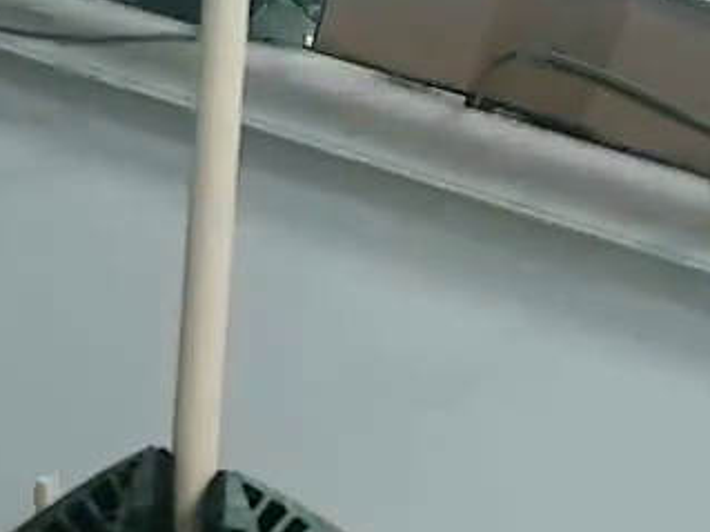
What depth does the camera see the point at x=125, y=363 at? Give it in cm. Approximately 41.4 centimeters
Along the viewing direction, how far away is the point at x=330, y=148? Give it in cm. Approximately 36.0 centimeters
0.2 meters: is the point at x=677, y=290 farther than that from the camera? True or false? True
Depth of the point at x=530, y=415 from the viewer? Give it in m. Approximately 0.379 meters
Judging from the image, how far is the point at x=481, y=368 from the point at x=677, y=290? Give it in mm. Approximately 73 millimeters
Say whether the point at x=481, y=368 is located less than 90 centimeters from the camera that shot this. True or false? True
